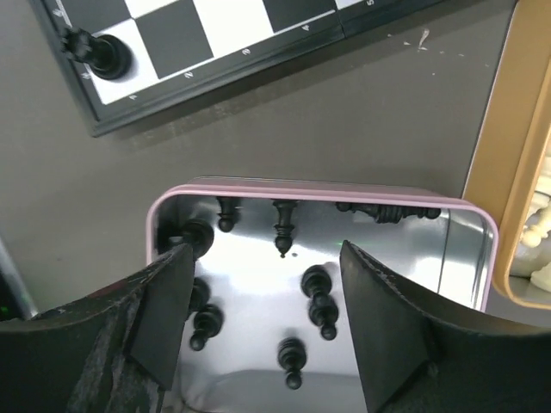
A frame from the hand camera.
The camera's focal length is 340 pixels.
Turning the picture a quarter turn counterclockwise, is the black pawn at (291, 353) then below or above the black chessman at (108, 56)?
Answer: above
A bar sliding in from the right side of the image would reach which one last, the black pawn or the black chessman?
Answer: the black chessman
